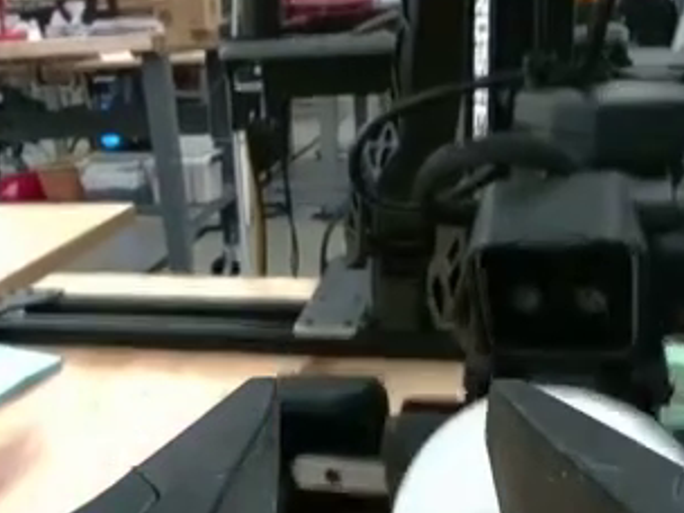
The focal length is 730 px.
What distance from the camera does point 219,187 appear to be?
8.759 feet

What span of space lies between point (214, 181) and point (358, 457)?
252.7 cm

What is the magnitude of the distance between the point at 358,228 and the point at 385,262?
0.113 ft

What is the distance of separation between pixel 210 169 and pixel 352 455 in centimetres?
246.8

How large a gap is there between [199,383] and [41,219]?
1.918 ft

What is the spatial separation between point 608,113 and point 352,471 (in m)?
0.139

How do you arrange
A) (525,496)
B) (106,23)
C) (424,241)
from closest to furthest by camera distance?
(525,496) < (424,241) < (106,23)

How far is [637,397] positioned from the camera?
7.83 inches

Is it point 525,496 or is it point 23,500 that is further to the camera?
point 23,500

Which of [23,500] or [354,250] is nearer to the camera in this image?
[23,500]

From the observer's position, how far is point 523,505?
8.9cm

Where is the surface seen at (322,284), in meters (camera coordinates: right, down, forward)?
(-0.017, 0.025, 0.645)

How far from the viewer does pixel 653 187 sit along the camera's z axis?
0.208 metres

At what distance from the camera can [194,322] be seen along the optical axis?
0.599 metres

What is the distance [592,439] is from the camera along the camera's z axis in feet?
0.270

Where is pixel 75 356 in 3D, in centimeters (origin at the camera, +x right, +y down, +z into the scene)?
(-21.5, 8.1, 57.8)

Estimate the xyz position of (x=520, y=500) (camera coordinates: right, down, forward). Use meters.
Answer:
(0.022, 0.030, 0.090)

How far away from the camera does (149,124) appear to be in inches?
92.12

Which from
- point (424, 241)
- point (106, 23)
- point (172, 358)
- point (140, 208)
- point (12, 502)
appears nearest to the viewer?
point (12, 502)

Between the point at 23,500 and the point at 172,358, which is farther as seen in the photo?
the point at 172,358

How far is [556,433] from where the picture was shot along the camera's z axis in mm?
85

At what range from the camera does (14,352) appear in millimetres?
576

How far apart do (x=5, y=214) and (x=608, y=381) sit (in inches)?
39.87
